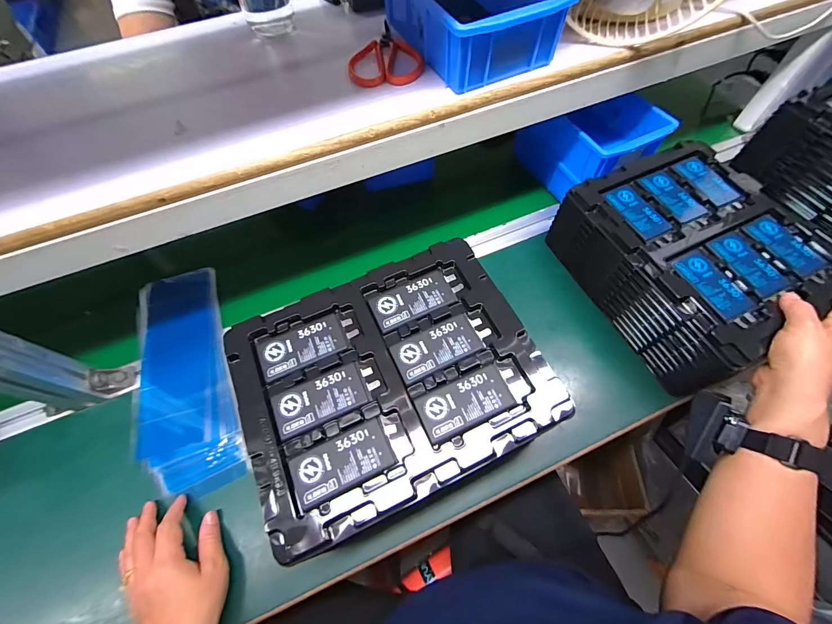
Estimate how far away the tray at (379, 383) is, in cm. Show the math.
Edge pixels: (262, 519), (571, 395)
Real span ≈ 31.5 cm
Span in the image = √((571 - 262)² + (519 - 395)²) = 333 px
Focal length ≈ 360 px
Distance = focal length × real span / span in the image = 360 × 31.5 / 333 = 34.1 cm
